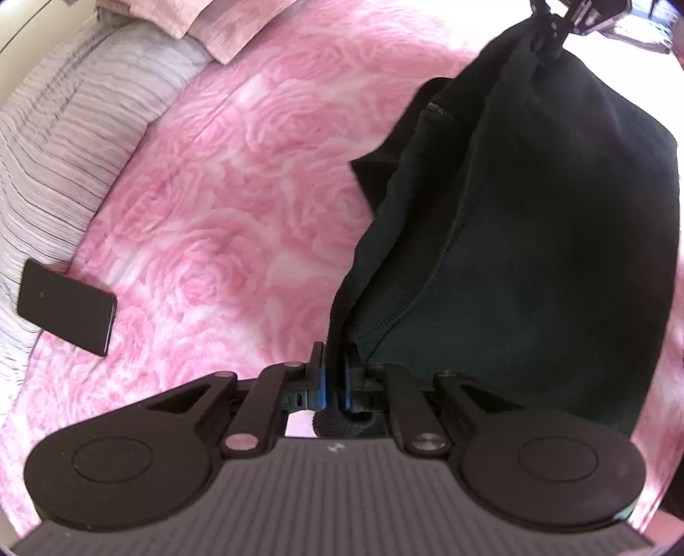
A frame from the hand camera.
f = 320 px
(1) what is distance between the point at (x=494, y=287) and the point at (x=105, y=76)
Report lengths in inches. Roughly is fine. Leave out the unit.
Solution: 18
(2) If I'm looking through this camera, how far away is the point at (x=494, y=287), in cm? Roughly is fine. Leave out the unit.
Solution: 18
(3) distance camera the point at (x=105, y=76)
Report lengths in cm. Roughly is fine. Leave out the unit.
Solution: 25
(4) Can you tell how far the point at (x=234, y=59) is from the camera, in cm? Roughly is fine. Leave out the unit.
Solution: 34
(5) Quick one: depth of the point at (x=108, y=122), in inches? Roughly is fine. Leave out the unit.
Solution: 11
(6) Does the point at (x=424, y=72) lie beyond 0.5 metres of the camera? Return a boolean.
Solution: False
